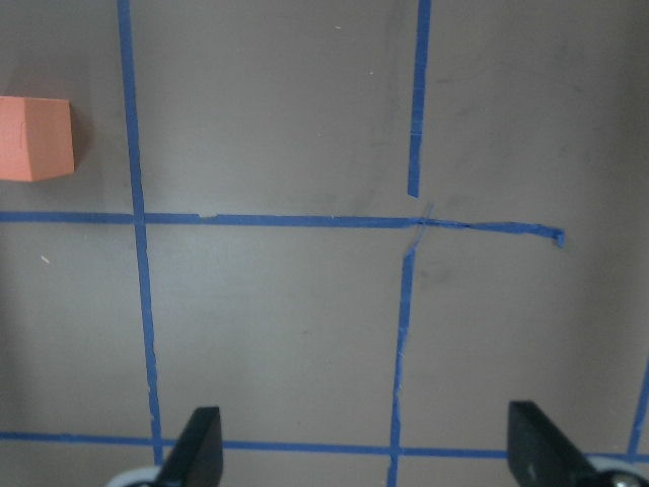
How far do the fingertips need to slide left or right to match up with the orange block at pixel (x=34, y=124)?
A. 24.0 cm left B. 24.0 cm right
-> A.
Check the wrist cam and decide if the hand goes up or down to aim at the orange block at pixel (x=34, y=124).
A. down B. up
-> B.
Along the line the hand is pointing, how far ahead of the fingertips does the orange block at pixel (x=34, y=124) lie?
A. 6.5 cm B. 39.1 cm C. 11.9 cm D. 21.5 cm
-> D.
